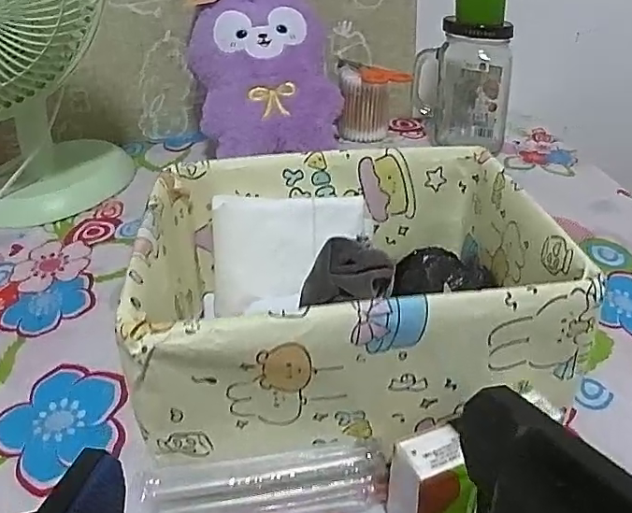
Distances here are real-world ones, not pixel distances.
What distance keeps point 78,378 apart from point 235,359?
0.166m

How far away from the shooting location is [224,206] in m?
0.319

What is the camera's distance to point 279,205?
12.68 inches

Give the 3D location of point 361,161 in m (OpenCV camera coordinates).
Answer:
(0.027, -0.056, 0.337)

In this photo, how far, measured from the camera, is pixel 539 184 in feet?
1.744

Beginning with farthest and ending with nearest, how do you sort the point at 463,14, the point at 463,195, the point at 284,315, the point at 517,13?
the point at 517,13, the point at 463,14, the point at 463,195, the point at 284,315

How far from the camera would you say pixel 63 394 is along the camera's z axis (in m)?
0.307

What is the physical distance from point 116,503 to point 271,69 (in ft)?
1.578

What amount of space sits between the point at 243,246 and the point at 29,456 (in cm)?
16.7

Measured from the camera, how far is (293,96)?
0.534 m

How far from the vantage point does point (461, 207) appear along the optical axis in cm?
35.6

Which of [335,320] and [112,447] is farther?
[112,447]

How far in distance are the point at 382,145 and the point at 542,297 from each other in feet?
1.401

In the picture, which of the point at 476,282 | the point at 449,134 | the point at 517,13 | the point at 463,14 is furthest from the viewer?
the point at 517,13

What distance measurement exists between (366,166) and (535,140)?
384mm

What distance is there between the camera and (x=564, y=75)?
703 mm

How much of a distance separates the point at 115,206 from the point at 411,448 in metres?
0.398

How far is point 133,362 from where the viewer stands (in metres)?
0.198

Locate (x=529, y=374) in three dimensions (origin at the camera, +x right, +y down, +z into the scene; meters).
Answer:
(0.093, 0.051, 0.235)

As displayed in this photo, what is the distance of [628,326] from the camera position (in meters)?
0.344

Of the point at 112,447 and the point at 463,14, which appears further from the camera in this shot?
the point at 463,14

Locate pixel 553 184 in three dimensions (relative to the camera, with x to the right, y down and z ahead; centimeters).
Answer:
(23.3, -7.4, 53.1)
